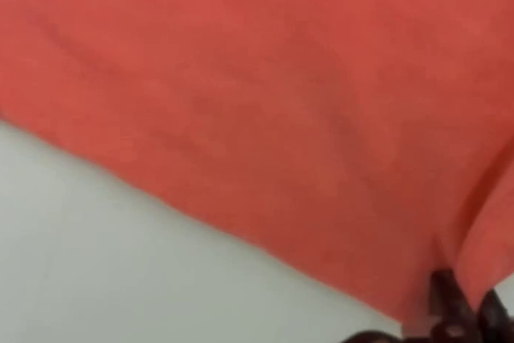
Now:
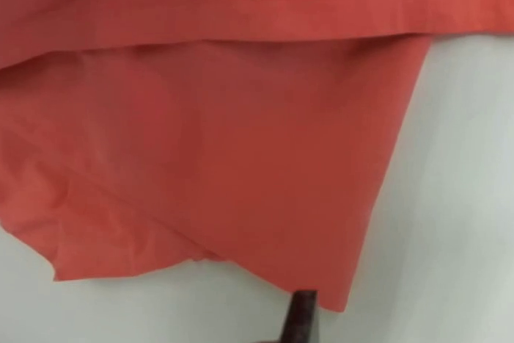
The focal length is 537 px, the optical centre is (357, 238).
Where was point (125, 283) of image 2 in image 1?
out of view
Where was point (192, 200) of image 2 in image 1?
out of view
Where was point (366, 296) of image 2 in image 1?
out of view
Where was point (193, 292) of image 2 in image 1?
out of view
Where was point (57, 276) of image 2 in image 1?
out of view
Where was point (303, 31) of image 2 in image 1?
out of view
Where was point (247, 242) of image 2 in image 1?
out of view
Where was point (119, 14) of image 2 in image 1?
out of view
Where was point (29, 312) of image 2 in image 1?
out of view
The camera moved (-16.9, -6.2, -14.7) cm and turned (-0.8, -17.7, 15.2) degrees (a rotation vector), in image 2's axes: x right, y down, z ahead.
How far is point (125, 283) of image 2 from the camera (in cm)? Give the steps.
Match in image 1: out of view, so can't triangulate
Estimated depth ≈ 36.5 cm
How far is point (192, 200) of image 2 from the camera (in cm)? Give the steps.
Match in image 1: out of view, so can't triangulate
Estimated depth ≈ 30.6 cm
